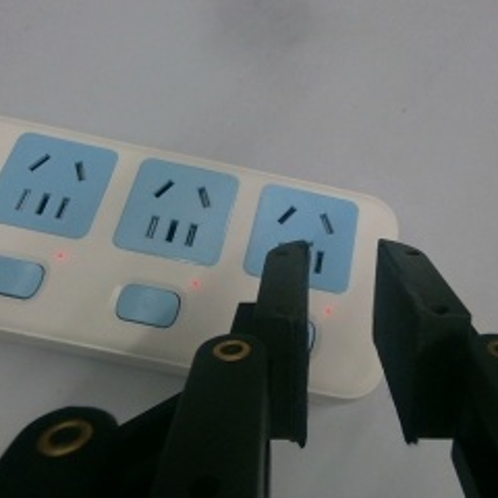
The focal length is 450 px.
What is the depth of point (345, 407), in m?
0.16
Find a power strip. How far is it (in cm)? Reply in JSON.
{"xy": [57, 237], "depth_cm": 14.0}
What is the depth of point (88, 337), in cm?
13.1
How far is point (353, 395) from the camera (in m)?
0.13
